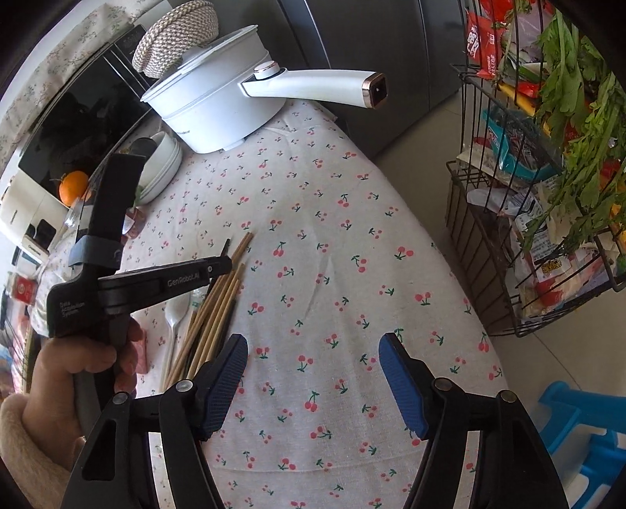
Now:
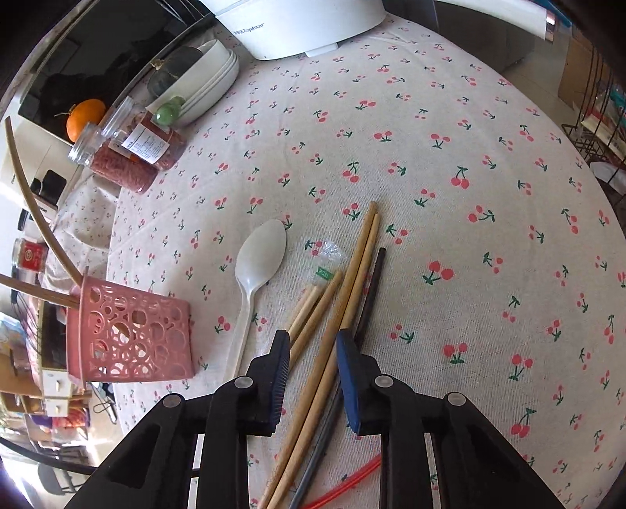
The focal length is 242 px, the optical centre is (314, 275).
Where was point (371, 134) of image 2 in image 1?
[240, 224]
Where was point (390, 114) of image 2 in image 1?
[253, 208]
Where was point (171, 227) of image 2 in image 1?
hidden
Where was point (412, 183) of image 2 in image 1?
[252, 257]
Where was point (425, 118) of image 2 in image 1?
[272, 208]
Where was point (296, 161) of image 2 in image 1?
[201, 244]
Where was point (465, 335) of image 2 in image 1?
[268, 343]
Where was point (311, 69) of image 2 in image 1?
[223, 165]
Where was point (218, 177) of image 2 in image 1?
[163, 251]
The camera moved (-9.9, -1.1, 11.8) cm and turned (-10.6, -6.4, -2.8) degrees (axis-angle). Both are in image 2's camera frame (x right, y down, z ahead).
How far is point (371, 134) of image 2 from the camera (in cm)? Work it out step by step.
Same point in image 1: (240, 224)
Lens distortion: too large to triangulate
Depth: about 15.5 cm
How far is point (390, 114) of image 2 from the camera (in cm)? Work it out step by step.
Same point in image 1: (253, 208)
Lens distortion: too large to triangulate
Depth: about 15.3 cm
